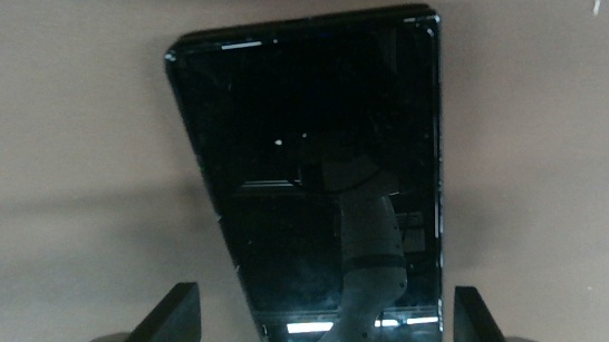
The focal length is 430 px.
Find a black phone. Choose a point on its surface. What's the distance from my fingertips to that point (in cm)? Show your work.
Where the fingertips would meet: pixel (331, 295), depth ~ 16.4 cm
Black phone: pixel (324, 204), depth ~ 13.3 cm
Forward = object depth - fingertip depth = 13.3 - 16.4 = -3.1 cm
Right of the fingertips ~ 0.0 cm
Down from the fingertips ~ -4.0 cm
Total distance = sqrt(forward**2 + right**2 + down**2) = sqrt((-3.1)**2 + 0.0**2 + (-4.0)**2) = 5.1 cm
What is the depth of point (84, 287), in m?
0.160
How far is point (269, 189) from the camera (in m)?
0.129
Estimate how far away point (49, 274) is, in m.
0.155
